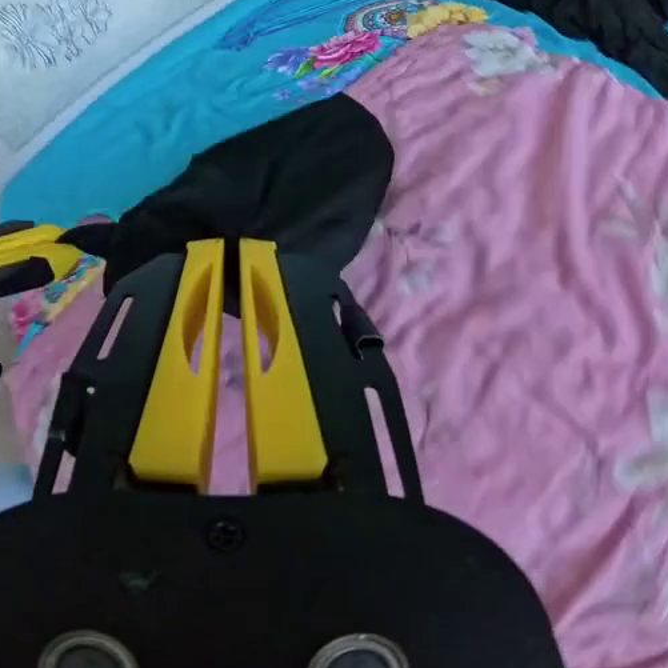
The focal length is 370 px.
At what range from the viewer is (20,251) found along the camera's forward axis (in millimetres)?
160

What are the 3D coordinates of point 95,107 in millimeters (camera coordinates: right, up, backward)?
(-442, 423, -520)

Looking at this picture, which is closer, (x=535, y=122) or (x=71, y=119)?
(x=535, y=122)

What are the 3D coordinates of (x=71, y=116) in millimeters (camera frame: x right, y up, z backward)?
(-504, 414, -521)

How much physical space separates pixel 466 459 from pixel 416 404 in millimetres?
49

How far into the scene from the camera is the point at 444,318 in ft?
0.896

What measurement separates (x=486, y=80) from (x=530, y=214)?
183 mm

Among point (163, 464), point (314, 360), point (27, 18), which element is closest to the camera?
point (163, 464)

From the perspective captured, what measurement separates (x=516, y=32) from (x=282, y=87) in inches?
13.37

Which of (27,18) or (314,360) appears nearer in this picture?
(314,360)

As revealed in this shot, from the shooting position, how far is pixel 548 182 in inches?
11.22

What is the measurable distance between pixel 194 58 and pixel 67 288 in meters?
0.498

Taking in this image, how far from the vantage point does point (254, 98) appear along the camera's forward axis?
447mm

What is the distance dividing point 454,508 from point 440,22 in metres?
0.564

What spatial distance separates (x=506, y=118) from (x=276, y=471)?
1.259ft

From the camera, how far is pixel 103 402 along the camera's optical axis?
0.211ft

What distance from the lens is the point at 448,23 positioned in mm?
406

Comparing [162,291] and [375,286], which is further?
[375,286]

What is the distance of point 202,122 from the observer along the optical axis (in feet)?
1.471

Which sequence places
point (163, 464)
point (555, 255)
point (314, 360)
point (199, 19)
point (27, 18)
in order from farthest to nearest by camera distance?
point (199, 19) > point (27, 18) > point (555, 255) > point (314, 360) > point (163, 464)

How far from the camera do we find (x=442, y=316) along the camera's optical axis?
0.899 feet

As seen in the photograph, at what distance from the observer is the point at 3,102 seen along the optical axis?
1.367 ft

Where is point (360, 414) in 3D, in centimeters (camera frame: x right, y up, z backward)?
(0.6, -1.6, -7.6)
